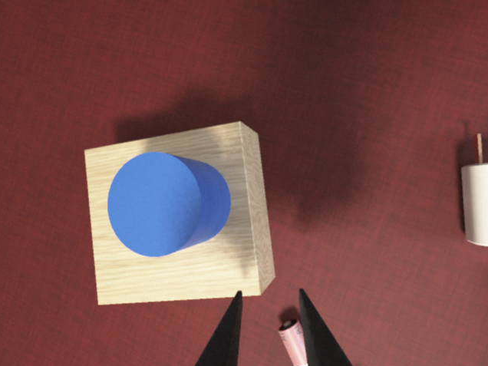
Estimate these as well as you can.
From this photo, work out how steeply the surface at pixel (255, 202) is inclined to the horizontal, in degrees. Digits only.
90

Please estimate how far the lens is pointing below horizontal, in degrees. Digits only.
72

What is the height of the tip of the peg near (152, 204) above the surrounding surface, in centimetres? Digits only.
3.8

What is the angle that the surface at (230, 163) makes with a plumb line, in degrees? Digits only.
90

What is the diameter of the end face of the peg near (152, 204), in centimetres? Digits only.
4.8

